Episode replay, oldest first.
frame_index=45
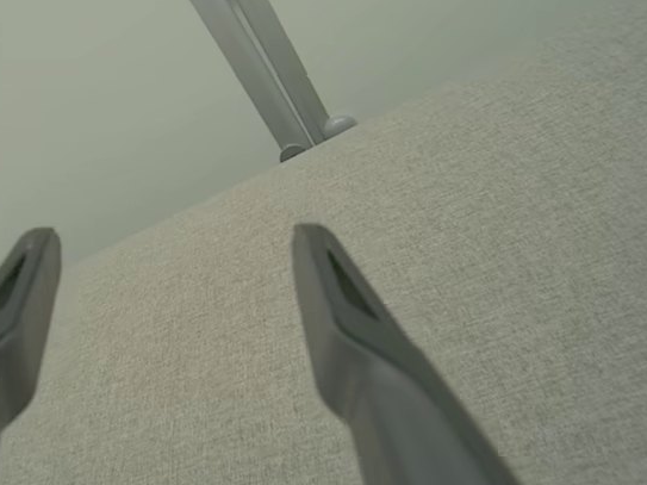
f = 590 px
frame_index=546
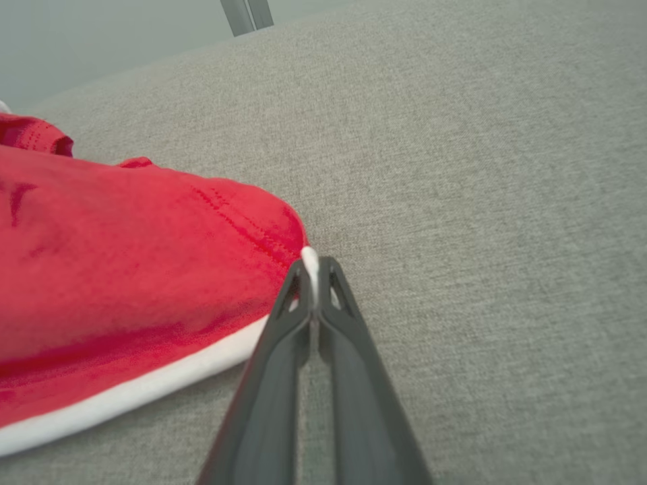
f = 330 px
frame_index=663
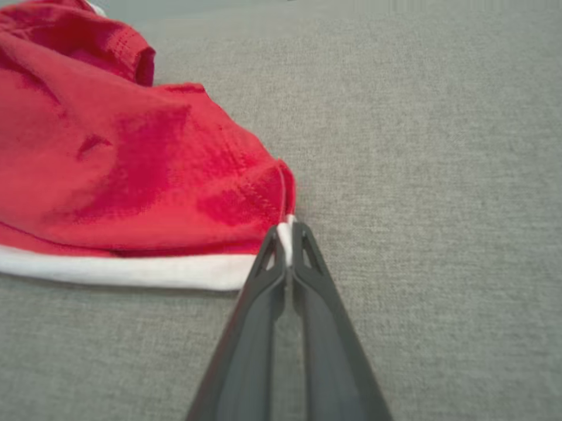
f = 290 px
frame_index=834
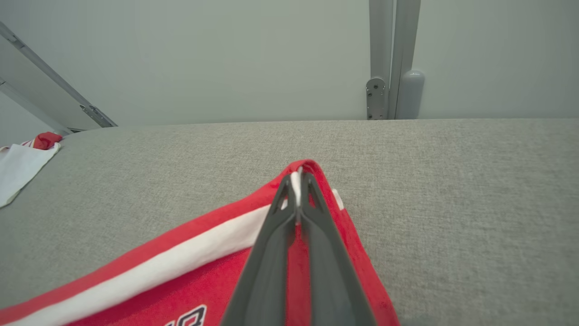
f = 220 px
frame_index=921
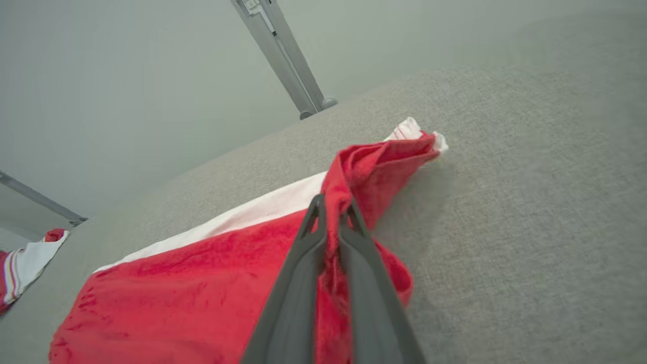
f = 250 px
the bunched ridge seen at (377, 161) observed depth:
13 centimeters
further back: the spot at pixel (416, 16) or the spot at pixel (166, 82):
The spot at pixel (166, 82)
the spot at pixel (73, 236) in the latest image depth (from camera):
45 centimeters
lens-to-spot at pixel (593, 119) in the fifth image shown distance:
16 centimeters
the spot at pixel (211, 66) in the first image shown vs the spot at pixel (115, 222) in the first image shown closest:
The spot at pixel (211, 66) in the first image shown
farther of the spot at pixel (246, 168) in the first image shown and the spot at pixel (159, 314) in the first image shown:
The spot at pixel (246, 168) in the first image shown
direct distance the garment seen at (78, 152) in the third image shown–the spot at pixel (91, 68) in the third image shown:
4 centimeters
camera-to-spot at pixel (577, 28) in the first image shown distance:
43 centimeters
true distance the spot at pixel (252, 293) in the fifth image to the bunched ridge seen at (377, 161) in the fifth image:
12 centimeters
